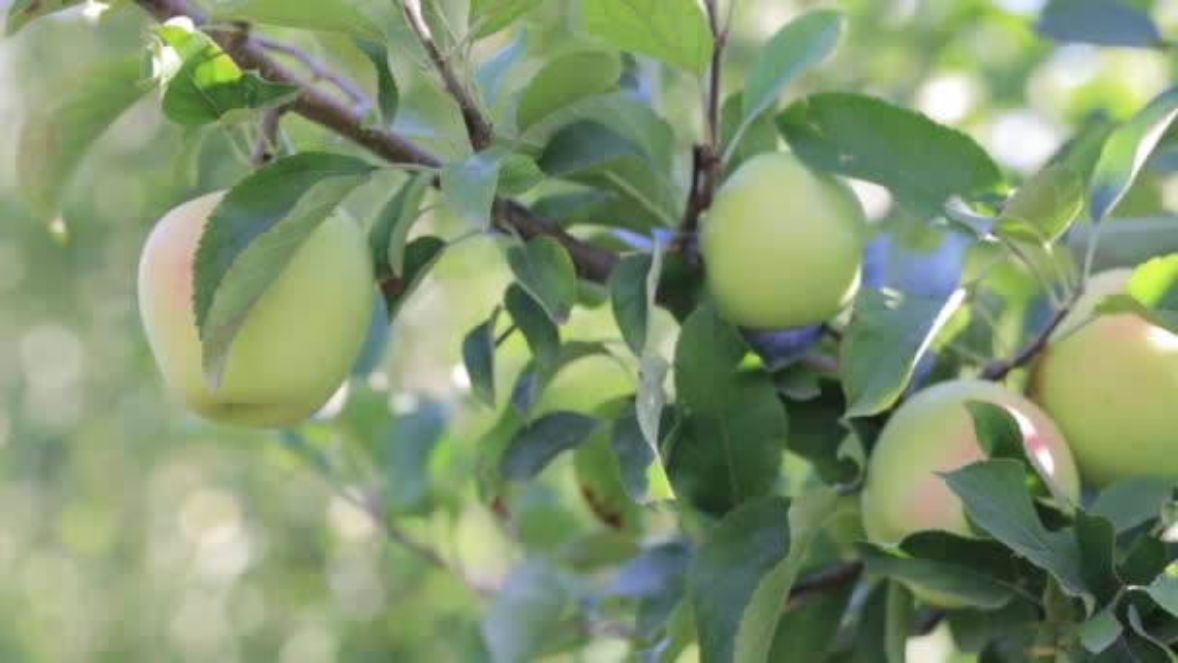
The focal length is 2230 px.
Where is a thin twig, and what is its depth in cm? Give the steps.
Location: (411, 541)
Opposite edges: (332, 485), (489, 596)
Apparent span = sqrt((489 - 332)**2 + (596 - 485)**2) = 192 px
Real span ~ 9.0 cm
Depth = focal length * real span / apparent span = 2230 * 9.0 / 192 = 104.5 cm
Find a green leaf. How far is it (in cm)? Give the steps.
Location: (260, 241)
Opposite edges: (202, 363), (322, 154)
Apparent span = sqrt((322 - 202)**2 + (363 - 154)**2) = 241 px
Real span ~ 6.9 cm
Depth = focal length * real span / apparent span = 2230 * 6.9 / 241 = 63.8 cm
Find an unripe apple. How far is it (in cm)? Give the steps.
Location: (272, 330)
Opposite edges: (142, 315), (367, 328)
Apparent span = sqrt((367 - 142)**2 + (328 - 315)**2) = 225 px
Real span ~ 6.7 cm
Depth = focal length * real span / apparent span = 2230 * 6.7 / 225 = 66.4 cm
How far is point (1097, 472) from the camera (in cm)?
68.9
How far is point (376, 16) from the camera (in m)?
0.648
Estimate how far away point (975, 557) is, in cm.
65.6
